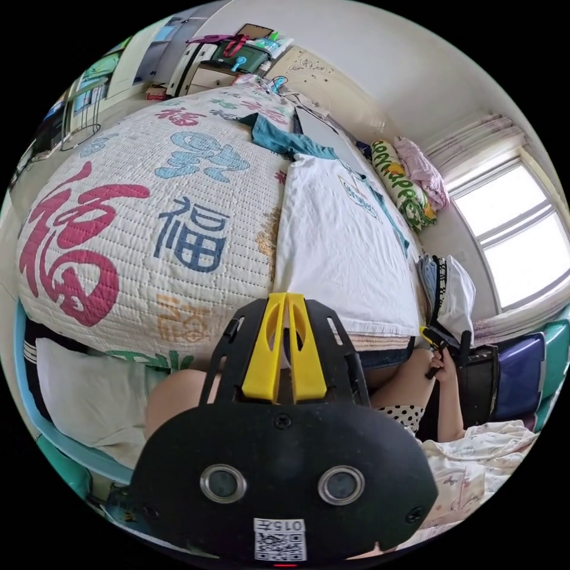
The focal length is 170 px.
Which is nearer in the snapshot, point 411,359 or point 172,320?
point 172,320

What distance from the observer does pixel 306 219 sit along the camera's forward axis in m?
0.371

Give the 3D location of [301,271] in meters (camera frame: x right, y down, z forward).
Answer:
(0.027, -0.037, 0.310)

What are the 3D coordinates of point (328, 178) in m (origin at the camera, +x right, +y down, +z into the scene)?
(0.151, -0.419, 0.531)

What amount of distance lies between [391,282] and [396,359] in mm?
282

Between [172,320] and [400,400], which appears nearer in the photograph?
[172,320]

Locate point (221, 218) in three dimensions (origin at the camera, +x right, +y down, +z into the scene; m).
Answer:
(-0.113, -0.124, 0.259)

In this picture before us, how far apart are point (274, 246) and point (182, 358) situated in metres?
0.289

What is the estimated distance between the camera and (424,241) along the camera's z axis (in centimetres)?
177.8

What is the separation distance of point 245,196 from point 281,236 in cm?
11.9

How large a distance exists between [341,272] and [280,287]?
177 millimetres

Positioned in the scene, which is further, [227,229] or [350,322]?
[350,322]

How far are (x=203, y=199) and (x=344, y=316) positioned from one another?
36.2 centimetres

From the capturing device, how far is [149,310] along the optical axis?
0.590ft

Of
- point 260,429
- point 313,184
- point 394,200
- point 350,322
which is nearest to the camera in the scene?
point 260,429

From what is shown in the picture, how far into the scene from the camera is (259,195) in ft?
1.111

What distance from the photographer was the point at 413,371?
57.1 cm

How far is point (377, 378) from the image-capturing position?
66.0 centimetres

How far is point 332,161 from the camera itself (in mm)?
646

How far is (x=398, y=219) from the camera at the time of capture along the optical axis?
48.88 inches

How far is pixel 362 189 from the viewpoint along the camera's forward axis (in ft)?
2.392

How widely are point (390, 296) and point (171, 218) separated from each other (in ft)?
2.046

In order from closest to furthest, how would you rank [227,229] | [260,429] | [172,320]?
[260,429] → [172,320] → [227,229]
